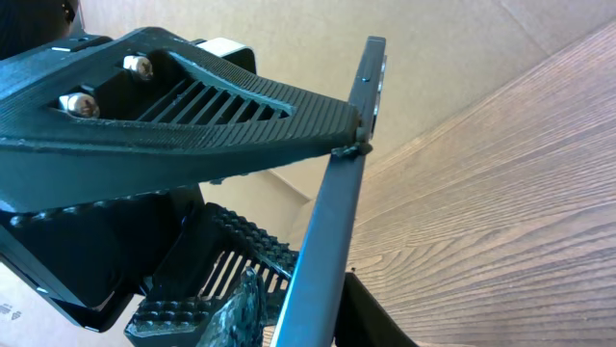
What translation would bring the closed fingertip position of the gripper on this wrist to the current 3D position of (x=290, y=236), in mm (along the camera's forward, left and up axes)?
(838, 44, -157)

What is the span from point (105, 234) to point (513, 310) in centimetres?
31.7

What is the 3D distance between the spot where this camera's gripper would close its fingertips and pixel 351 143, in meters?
0.05

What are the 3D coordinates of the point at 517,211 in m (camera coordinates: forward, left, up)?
(0.324, -0.222, -0.041)

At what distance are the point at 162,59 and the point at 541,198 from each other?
1.181ft

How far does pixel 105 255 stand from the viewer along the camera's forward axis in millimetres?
98

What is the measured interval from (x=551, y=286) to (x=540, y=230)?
0.06 meters

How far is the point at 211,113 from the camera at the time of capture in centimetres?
7.6

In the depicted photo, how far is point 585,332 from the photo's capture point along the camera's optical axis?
0.22 m

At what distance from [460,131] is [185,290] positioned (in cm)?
48.3

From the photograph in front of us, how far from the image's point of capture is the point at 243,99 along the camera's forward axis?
79mm

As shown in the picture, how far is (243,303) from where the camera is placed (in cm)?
7.2

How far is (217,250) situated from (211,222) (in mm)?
15

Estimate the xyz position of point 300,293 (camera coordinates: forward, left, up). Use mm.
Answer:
(57, 1, -22)

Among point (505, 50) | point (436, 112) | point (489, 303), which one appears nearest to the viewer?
point (489, 303)

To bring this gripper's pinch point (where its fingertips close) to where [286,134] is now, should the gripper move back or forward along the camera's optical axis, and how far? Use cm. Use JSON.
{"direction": "back", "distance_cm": 2.9}

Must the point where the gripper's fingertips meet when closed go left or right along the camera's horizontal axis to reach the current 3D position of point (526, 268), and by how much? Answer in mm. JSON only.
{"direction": "right", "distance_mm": 202}

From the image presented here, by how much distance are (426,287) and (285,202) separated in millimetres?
664

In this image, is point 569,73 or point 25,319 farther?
point 25,319

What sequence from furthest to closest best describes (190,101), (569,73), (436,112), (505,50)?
(436,112)
(505,50)
(569,73)
(190,101)

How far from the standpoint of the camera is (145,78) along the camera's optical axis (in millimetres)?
78

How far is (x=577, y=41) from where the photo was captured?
389 mm

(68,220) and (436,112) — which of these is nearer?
(68,220)

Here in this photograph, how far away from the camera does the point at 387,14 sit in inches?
18.20

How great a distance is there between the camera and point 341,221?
0.07 metres

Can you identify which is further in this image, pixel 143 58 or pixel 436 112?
pixel 436 112

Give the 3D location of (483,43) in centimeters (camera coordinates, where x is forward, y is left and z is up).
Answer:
(44.1, -25.5, 18.3)
